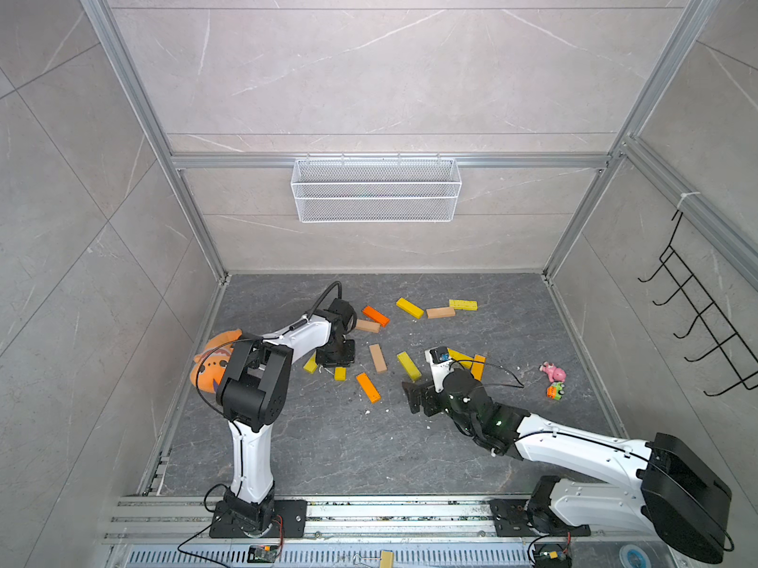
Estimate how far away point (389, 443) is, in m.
0.859
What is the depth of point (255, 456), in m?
0.583
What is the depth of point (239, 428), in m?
0.559
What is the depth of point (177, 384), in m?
1.017
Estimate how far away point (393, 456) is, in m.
0.839
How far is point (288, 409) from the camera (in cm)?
91.4
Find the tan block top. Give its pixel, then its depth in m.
(445, 311), 1.120 m
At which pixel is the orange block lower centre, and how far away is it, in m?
(371, 391), 0.937 m
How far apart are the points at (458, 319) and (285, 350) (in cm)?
69.3
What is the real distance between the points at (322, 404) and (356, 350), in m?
0.191
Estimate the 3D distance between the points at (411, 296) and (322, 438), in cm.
53.9
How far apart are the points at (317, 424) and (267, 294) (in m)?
0.491
